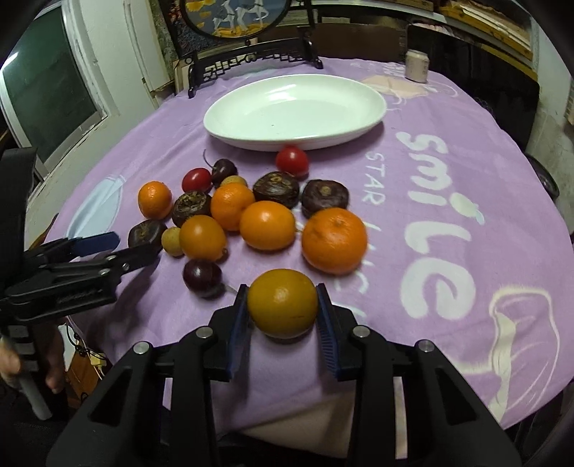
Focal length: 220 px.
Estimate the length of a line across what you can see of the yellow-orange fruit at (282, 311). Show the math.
Actual size ≈ 3.7 cm
Endpoints: (282, 268), (282, 340)
Size in the image = 340 - 268 = 72 px
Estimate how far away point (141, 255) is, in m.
0.146
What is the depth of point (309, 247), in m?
0.135
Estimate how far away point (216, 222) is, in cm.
15.7
